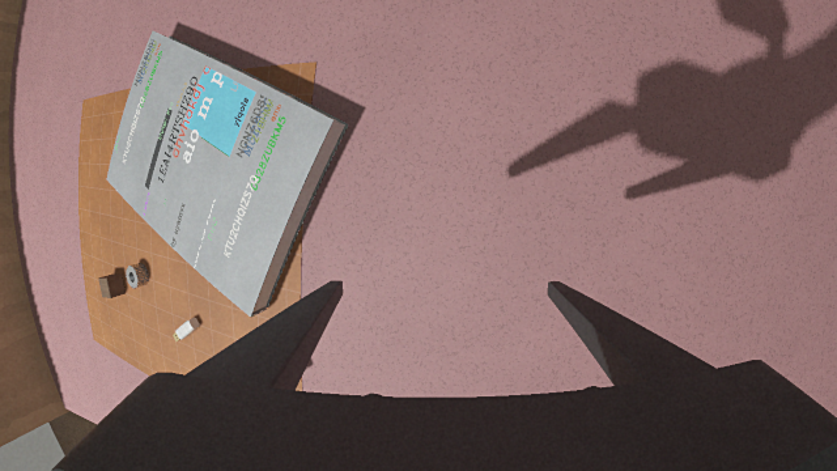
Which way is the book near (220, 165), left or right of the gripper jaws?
From what I can see, left.

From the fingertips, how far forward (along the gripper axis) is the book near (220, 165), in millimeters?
It's 124 mm.

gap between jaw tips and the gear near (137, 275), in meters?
0.353 m away.

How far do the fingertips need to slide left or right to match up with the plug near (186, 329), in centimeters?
Maybe 23.8 cm left.

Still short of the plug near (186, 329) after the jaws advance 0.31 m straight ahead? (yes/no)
No

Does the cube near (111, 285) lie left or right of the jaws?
For the cube near (111, 285), it's left.

